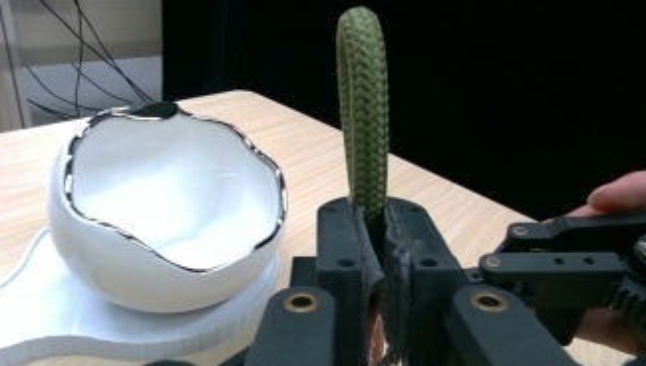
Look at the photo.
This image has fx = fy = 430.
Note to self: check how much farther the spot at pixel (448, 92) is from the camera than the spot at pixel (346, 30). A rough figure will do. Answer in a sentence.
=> It's 914 mm deeper.
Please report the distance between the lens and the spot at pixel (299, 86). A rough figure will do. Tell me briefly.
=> Around 1323 mm.
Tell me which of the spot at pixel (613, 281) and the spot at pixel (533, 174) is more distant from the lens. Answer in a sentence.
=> I think the spot at pixel (533, 174).
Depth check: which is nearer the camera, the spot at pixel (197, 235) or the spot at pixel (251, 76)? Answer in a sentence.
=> The spot at pixel (197, 235) is in front.
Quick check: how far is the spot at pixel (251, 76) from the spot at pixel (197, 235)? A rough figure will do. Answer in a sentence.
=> They're about 1219 mm apart.
